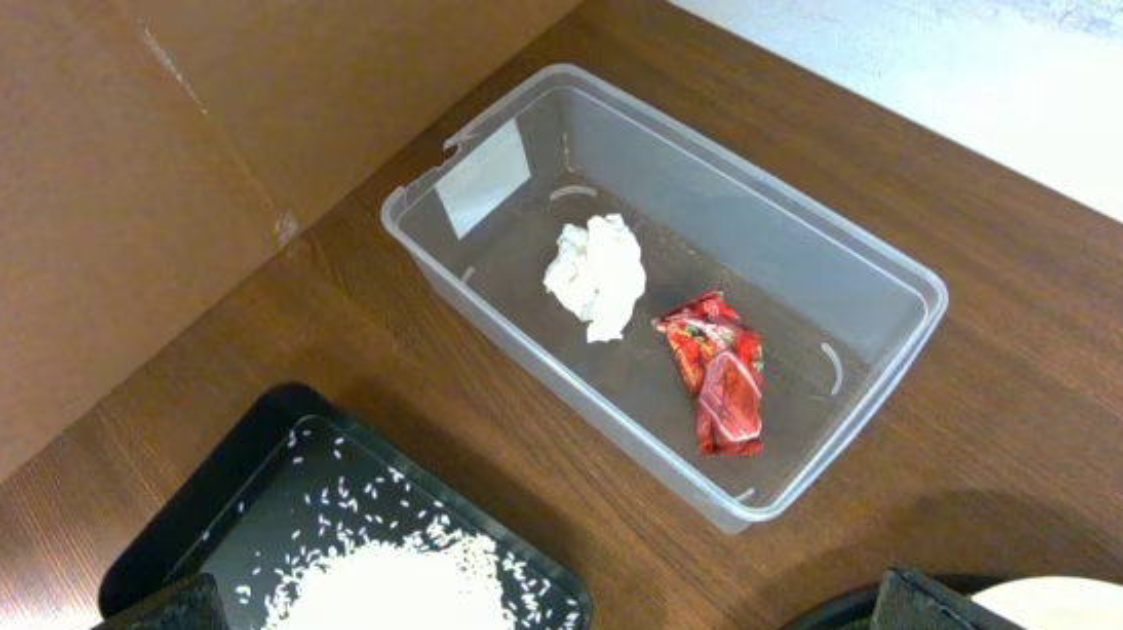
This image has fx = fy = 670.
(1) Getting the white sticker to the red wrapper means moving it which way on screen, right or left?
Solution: right
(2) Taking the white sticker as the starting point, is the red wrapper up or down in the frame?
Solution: down
